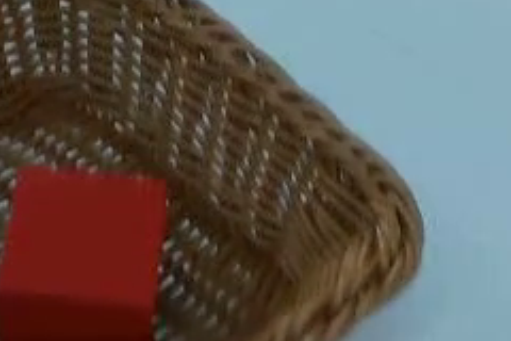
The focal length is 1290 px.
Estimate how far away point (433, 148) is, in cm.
64.7
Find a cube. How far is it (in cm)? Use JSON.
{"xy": [77, 271], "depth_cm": 49.7}
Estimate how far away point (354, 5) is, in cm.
70.4
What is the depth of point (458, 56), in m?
0.684
